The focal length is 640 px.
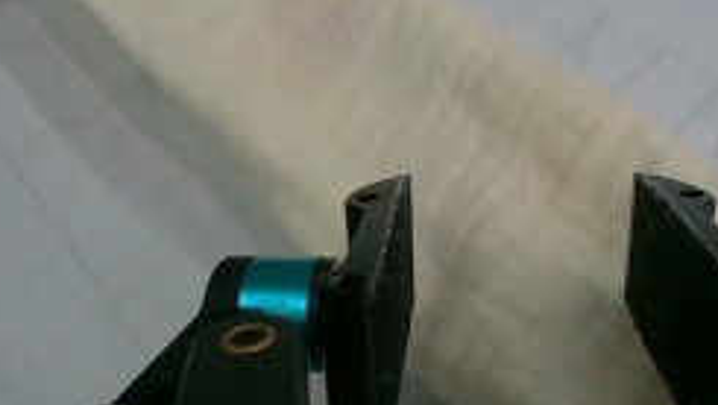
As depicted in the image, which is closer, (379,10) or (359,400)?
(359,400)

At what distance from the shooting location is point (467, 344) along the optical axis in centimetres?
10.3

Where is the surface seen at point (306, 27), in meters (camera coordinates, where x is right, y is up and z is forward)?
(-0.014, 0.049, 0.185)

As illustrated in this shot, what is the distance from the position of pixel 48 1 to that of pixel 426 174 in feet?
0.50

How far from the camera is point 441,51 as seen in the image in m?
0.16

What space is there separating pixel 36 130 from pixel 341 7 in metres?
0.09

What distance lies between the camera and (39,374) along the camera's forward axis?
14.0 cm

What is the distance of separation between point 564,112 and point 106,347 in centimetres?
11.0

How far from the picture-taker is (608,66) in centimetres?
16.5

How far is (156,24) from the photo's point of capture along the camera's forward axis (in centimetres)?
19.7

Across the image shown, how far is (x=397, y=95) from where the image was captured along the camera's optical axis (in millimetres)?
164

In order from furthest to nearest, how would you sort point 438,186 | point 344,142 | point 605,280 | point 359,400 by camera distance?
1. point 344,142
2. point 438,186
3. point 605,280
4. point 359,400

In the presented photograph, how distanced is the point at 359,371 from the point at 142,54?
148 mm

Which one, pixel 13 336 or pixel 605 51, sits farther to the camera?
pixel 605 51

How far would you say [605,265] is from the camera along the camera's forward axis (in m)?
0.11

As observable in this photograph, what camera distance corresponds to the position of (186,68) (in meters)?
0.18

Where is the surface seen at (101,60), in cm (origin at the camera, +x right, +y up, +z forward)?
(-7.4, 4.2, 20.0)

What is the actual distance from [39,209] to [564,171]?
126 mm

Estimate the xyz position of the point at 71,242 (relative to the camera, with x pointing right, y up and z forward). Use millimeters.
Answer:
(-66, -9, 160)

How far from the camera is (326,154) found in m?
0.16

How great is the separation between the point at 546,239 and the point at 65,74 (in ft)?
0.49

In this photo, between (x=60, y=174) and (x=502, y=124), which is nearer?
(x=502, y=124)

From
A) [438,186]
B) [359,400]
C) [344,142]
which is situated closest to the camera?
[359,400]
